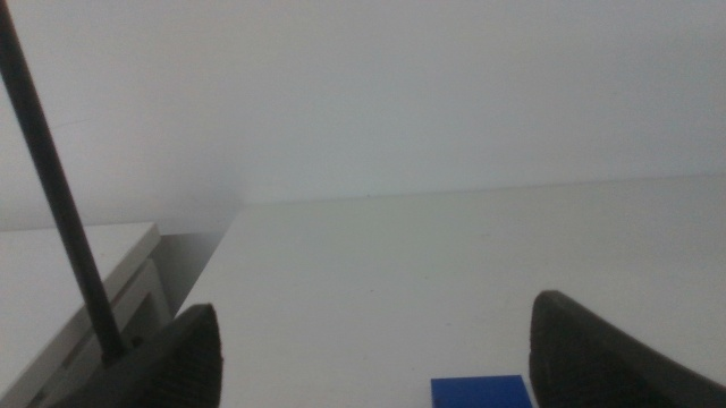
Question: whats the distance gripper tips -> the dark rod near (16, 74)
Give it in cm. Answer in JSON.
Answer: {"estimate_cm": 36.6}

